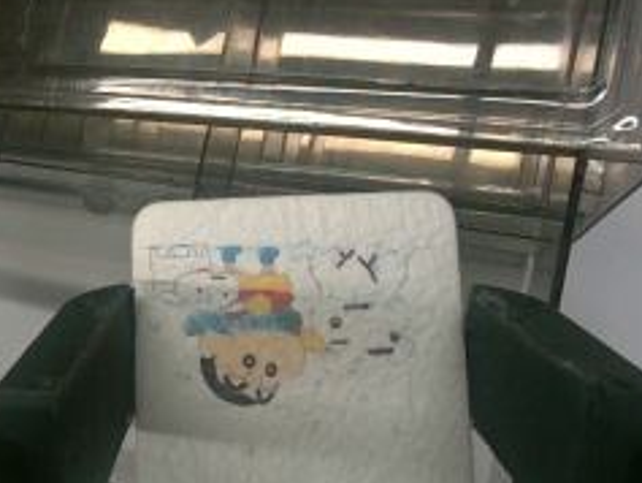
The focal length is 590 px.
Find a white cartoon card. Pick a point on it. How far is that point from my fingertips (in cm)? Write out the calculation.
Where the fingertips would meet: at (294, 326), depth ≈ 11.2 cm
White cartoon card: at (302, 397), depth ≈ 8.5 cm
Forward = object depth - fingertip depth = 8.5 - 11.2 = -2.7 cm
Right of the fingertips ≈ -0.1 cm
Down from the fingertips ≈ 0.9 cm
Total distance = √(forward² + right² + down²) = √((-2.7)² + (-0.1)² + 0.9²) = 2.8 cm
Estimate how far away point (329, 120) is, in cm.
10.2
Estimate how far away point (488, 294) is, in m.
0.09
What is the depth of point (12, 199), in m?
0.25
